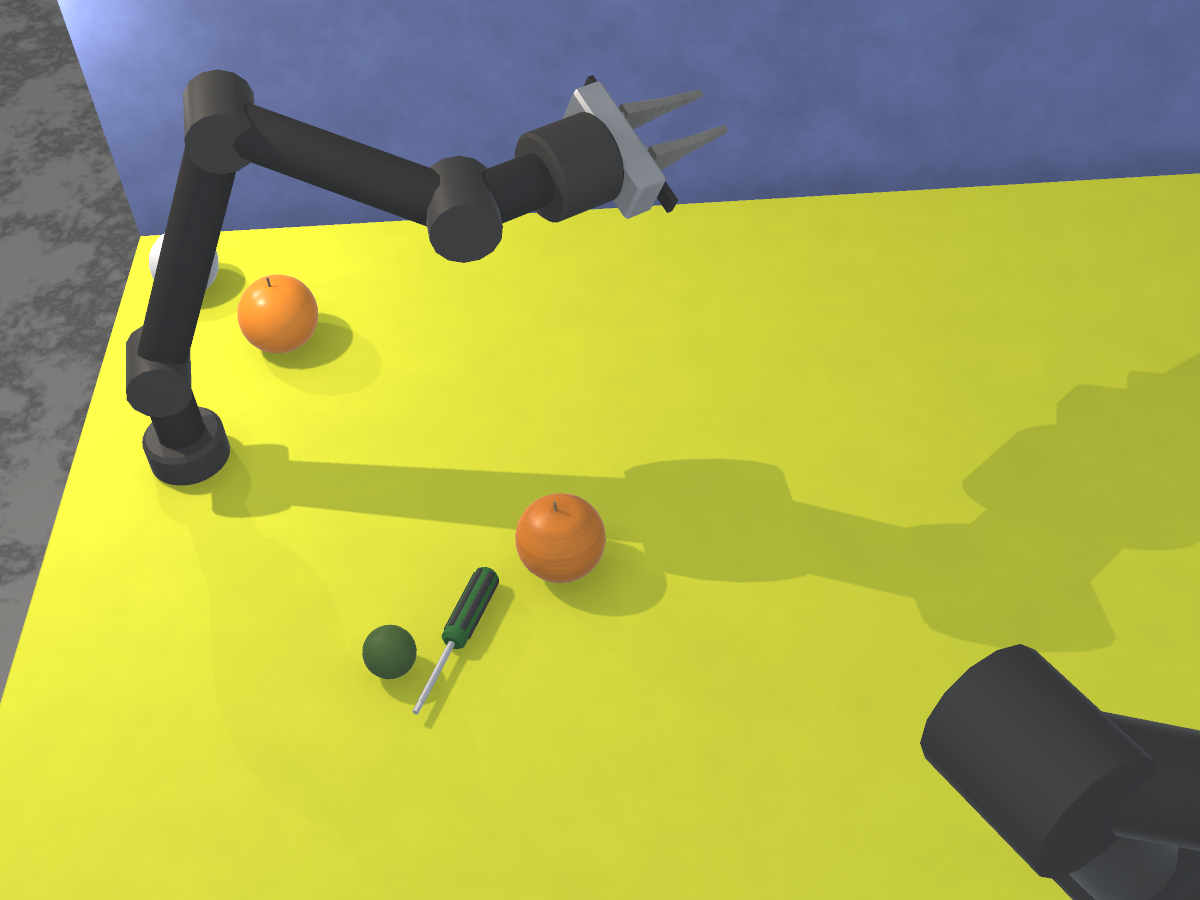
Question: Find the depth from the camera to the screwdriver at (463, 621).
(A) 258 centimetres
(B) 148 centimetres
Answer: B

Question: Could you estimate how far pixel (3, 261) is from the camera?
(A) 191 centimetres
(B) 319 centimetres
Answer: B

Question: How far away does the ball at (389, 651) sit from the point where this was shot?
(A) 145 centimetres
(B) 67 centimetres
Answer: A

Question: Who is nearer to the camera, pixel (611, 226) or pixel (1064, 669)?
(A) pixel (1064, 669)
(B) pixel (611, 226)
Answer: A

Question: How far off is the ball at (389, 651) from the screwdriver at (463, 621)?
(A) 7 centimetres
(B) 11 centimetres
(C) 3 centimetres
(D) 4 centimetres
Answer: A

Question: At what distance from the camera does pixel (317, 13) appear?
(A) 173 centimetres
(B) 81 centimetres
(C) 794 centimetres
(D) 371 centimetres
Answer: A

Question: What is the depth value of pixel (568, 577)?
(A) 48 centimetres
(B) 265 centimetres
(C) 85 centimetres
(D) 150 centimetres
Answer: D

